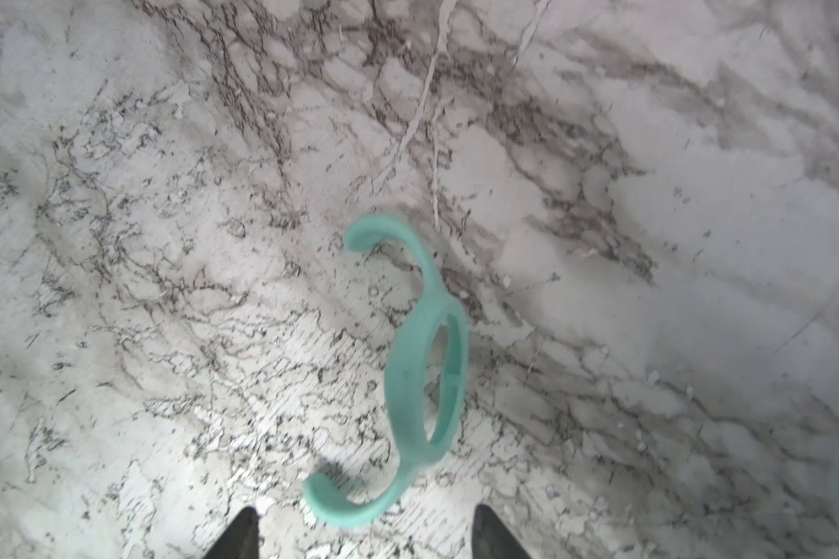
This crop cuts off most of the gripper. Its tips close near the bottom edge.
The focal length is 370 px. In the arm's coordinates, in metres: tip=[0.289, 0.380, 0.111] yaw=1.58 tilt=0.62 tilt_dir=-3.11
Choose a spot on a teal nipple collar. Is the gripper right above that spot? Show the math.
Teal nipple collar: at (337, 508)
Spot straight below the gripper: (371, 459)
Gap right in the picture ≈ -0.015 m
Gap up in the picture ≈ -0.017 m
Picture right, in the arm's axes = (cos(yaw), sin(yaw)) = (cos(1.58), sin(1.58)) = (-0.009, 1.000)
Picture up, in the arm's axes = (-sin(yaw), cos(yaw)) = (-1.000, -0.009)
Move = gap right × picture right + gap up × picture up = -0.015 × (-0.009, 1.000) + (-0.017) × (-1.000, -0.009) = (0.017, -0.015) m
New position = tip + move = (0.289, 0.380) + (0.017, -0.015) = (0.306, 0.365) m
Distance to move = √(0.017² + (-0.015)²) = 0.023 m
Lined up (within 0.02 m)? 0.023 ≥ 0.02, so no
